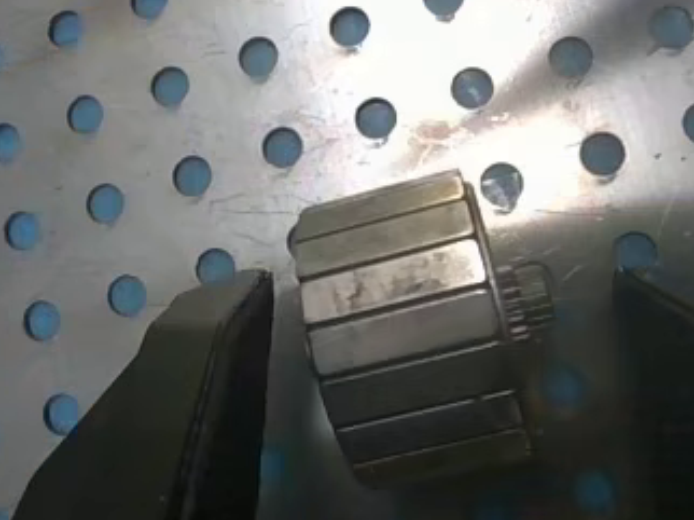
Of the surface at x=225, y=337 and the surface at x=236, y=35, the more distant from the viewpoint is the surface at x=236, y=35.
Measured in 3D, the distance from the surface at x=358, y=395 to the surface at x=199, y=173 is 0.046 metres.
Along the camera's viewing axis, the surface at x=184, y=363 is 0.081 metres out.
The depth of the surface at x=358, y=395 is 0.102 metres.
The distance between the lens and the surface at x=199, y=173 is 0.128 metres.
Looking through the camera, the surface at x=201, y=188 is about 0.127 metres away.
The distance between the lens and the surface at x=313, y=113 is 0.124 metres.
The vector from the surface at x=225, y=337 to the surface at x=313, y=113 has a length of 0.048 metres.
